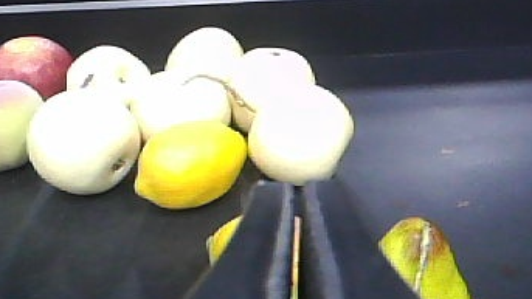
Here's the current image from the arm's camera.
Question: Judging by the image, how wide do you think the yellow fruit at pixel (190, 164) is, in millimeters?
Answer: 80 mm

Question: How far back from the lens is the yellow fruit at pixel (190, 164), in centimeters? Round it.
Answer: 57 cm

